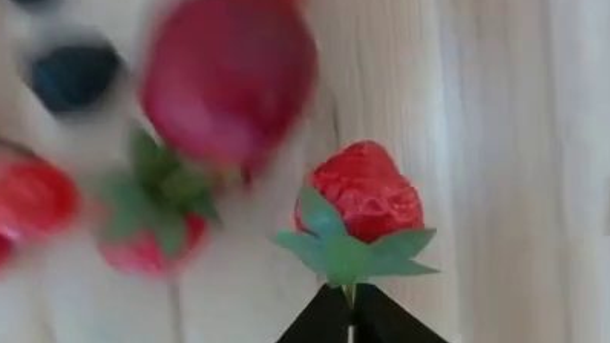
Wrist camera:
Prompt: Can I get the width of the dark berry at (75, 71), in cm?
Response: Somewhere near 2.5cm.

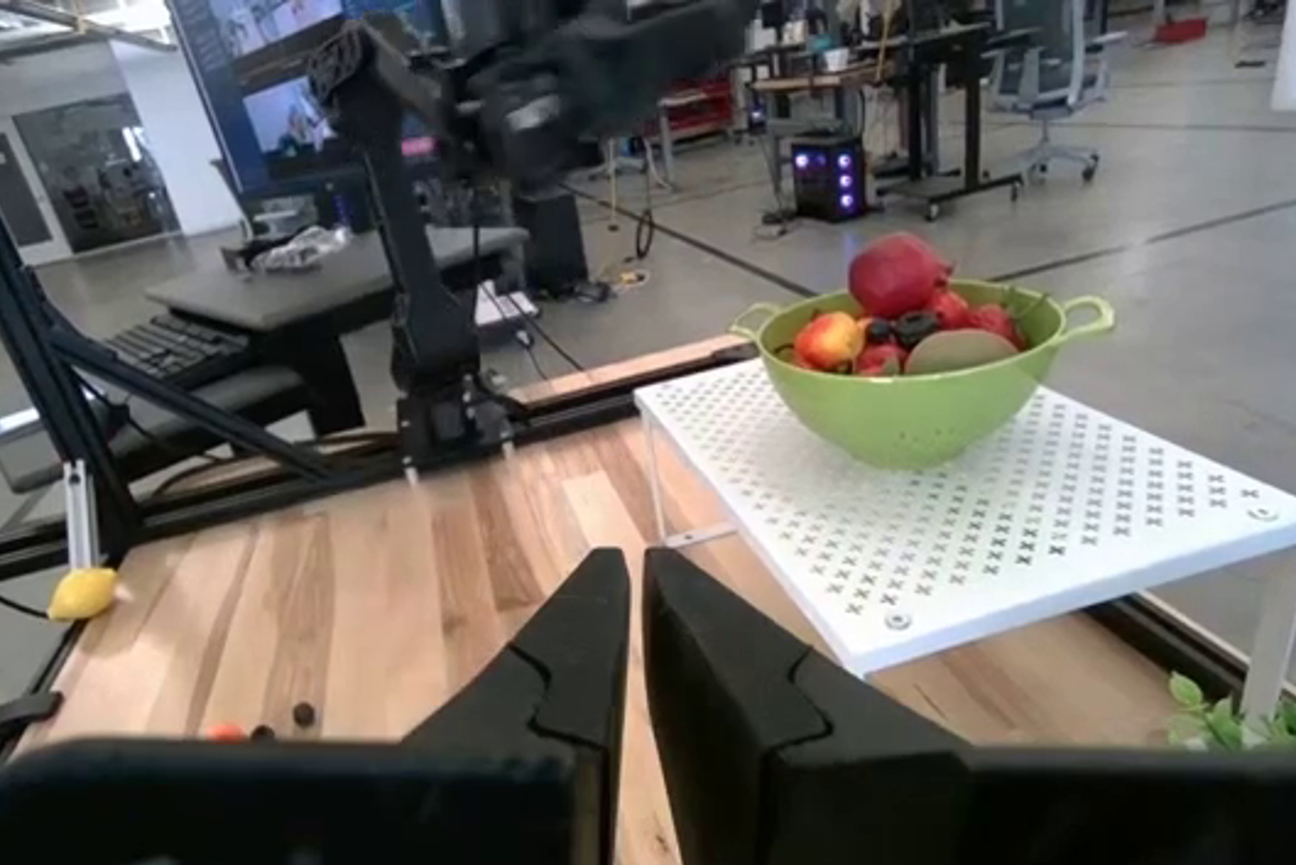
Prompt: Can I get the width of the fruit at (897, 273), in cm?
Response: Somewhere near 5.0cm.

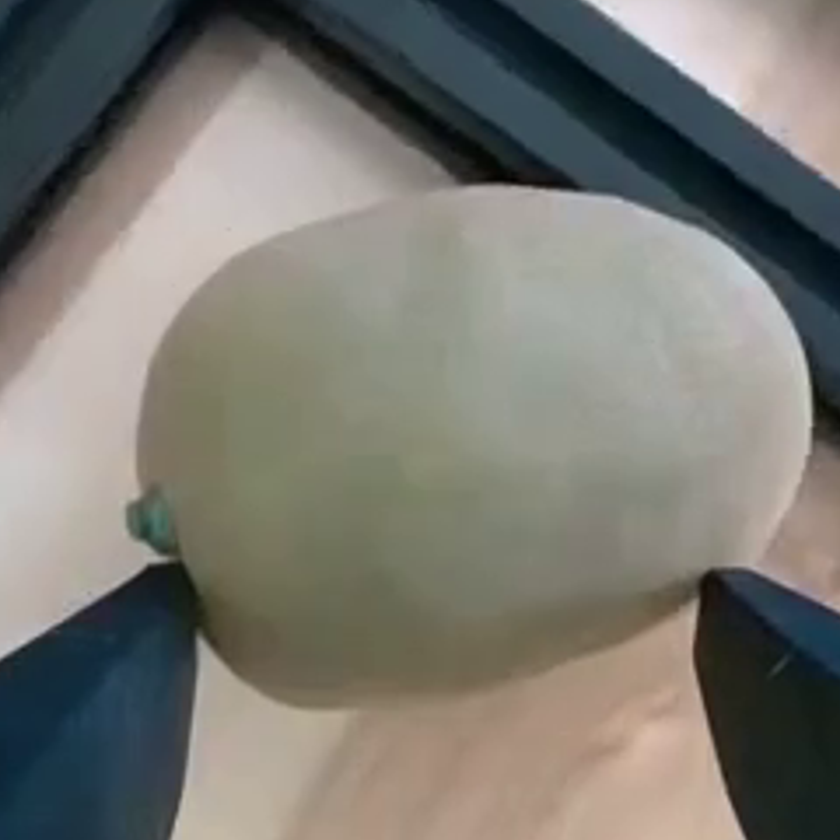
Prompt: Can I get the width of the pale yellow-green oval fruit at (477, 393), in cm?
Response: Somewhere near 4.4cm.

